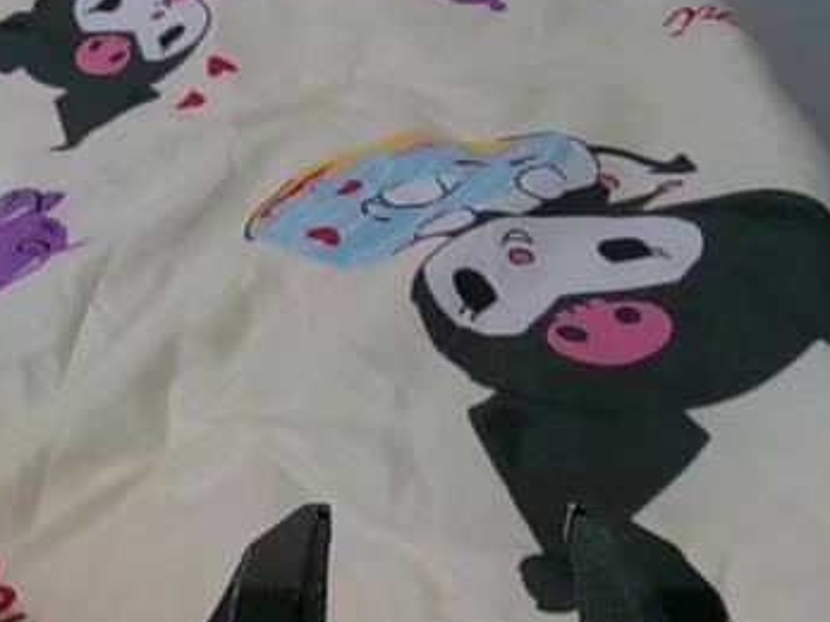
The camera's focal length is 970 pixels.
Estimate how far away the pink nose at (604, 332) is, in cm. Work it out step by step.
Actual size ≈ 4.0 cm
Edges: (546, 332), (673, 332)
Size in the image = 673 − 546 = 127 px
Depth = focal length × actual size / size in the image = 970 × 4.0 / 127 = 30.6 cm
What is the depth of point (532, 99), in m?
0.50
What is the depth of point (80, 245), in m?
0.44
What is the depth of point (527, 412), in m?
0.29
